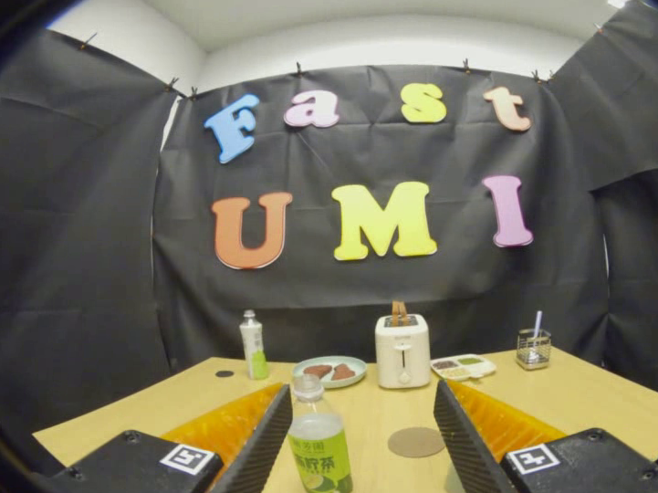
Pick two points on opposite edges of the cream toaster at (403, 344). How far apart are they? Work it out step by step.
Real size ~ 11.7 cm
Edges: (375, 346), (429, 343)
Size in the image = sqrt((429 - 375)**2 + (346 - 343)**2) = 54 px
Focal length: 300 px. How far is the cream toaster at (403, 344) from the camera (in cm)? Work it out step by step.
Depth = focal length * real size / size in the image = 300 * 11.7 / 54 = 65.0 cm
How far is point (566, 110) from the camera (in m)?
0.96
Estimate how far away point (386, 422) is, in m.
0.45
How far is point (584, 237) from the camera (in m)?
0.93
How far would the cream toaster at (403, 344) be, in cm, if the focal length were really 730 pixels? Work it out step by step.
Depth = focal length * real size / size in the image = 730 * 11.7 / 54 = 158.2 cm
